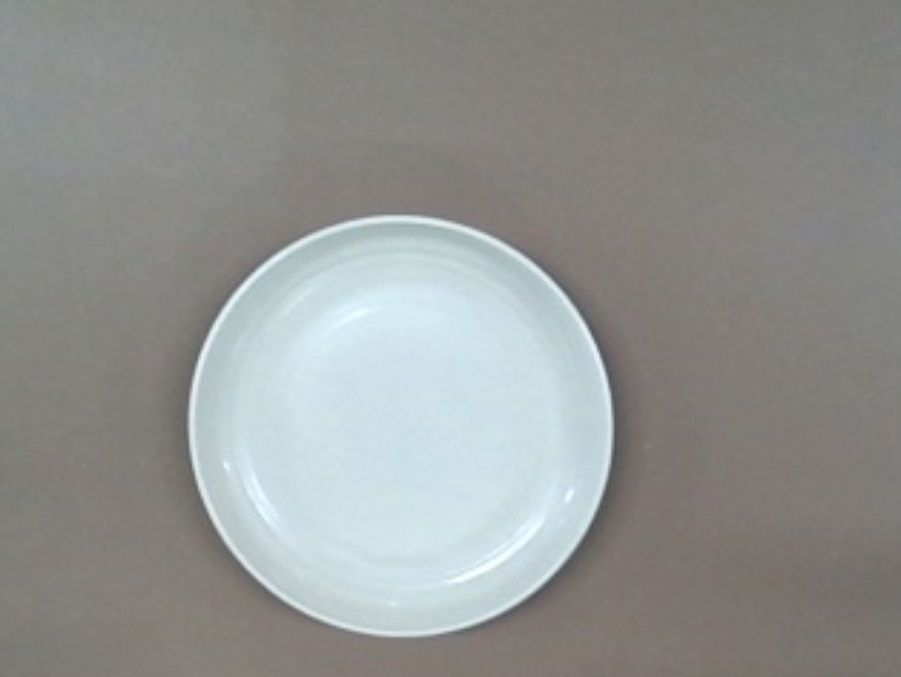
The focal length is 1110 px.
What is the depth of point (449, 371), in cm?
53.3
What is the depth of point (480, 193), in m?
0.521
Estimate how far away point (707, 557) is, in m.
0.552
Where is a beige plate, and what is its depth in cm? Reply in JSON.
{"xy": [400, 423], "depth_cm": 54.0}
